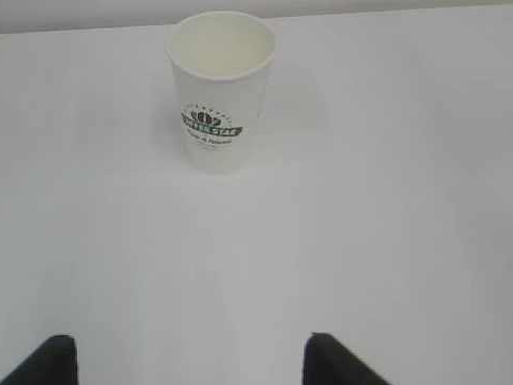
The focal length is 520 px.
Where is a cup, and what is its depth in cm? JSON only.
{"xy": [220, 87], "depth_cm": 38.2}
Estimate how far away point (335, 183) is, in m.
0.465
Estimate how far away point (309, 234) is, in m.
0.432
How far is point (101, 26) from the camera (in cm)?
64.6
